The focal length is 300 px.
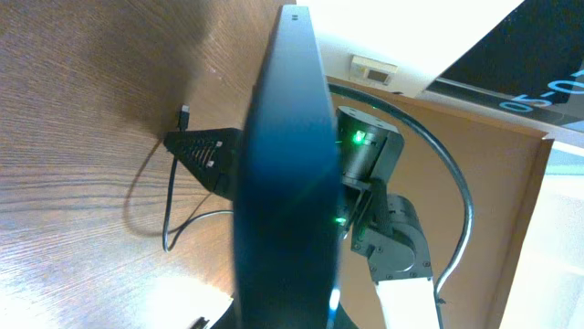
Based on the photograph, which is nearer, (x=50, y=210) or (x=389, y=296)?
(x=50, y=210)

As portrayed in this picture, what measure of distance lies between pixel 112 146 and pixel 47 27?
0.332 feet

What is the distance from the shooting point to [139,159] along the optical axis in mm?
289

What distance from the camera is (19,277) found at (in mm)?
203

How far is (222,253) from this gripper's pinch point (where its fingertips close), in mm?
621

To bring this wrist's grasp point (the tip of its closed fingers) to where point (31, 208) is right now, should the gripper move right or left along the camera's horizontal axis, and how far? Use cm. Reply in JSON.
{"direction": "left", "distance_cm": 17.4}

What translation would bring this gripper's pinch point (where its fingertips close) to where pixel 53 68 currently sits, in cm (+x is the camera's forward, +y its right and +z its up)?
(8.7, -14.8, 9.4)

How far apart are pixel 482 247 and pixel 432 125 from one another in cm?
40.6

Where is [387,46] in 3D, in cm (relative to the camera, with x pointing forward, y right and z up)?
(69.0, 22.1, 27.8)

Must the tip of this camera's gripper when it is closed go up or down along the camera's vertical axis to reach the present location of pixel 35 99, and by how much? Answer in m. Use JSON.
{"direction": "up", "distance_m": 0.074}

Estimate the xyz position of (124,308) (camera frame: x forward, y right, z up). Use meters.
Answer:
(0.343, -0.196, -0.167)

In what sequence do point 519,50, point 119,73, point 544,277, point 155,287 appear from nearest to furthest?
point 119,73, point 155,287, point 519,50, point 544,277

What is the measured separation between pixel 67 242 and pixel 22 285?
3.7cm

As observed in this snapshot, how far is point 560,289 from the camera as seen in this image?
225.5 centimetres

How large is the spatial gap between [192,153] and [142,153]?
47 millimetres

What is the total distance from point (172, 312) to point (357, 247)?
14.68 inches

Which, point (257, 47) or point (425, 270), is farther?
point (257, 47)

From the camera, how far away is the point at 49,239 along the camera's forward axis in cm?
21.6

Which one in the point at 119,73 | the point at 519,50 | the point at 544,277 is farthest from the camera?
the point at 544,277

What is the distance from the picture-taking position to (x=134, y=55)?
243 mm

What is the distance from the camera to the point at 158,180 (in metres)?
0.331

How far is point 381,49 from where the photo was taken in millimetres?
713

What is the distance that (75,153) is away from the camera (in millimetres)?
216

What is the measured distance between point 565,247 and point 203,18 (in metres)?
2.582

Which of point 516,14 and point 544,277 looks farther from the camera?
point 544,277

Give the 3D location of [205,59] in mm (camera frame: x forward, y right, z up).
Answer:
(351, -104, 125)

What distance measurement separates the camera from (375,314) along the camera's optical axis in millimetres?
917
